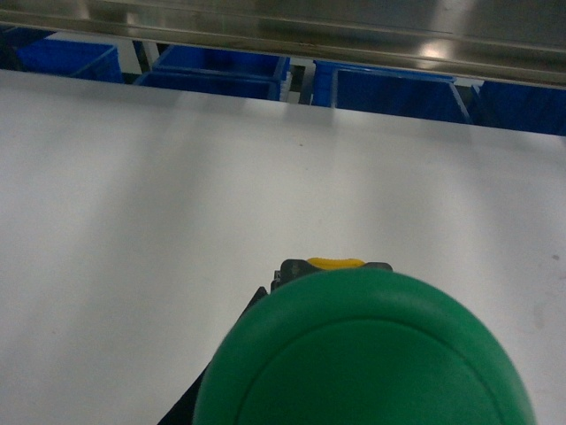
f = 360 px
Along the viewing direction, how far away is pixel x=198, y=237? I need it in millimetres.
302 millimetres from the camera.

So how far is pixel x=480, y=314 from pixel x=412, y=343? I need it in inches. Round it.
10 inches or so.

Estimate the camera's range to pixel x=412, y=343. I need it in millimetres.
Roughly 64 millimetres from the viewpoint.

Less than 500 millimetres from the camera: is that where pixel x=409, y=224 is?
Yes.

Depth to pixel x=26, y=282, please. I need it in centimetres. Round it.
About 27 centimetres from the camera.

